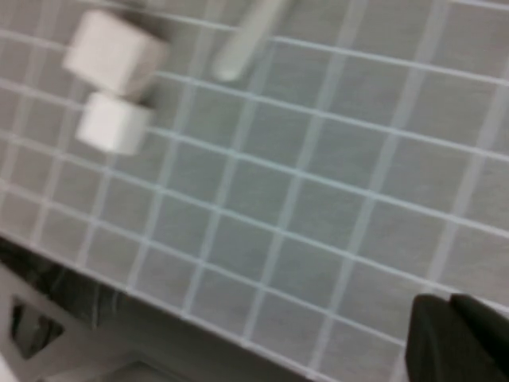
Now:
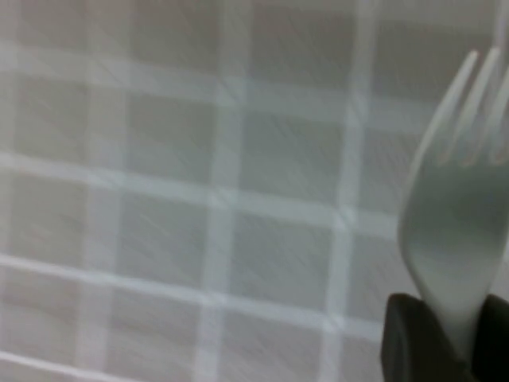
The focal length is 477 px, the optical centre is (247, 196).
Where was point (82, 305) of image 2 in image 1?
out of view
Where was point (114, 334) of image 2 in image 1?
out of view
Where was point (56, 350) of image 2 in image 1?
out of view
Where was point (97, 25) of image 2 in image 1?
out of view
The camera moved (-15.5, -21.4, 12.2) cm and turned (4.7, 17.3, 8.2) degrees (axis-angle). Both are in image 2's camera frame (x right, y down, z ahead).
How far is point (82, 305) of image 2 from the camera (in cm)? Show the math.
Same point in image 1: out of view, so can't triangulate
Depth by eye ≈ 20.8 cm
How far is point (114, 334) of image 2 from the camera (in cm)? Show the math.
Same point in image 1: out of view, so can't triangulate
Depth by eye ≈ 20.8 cm
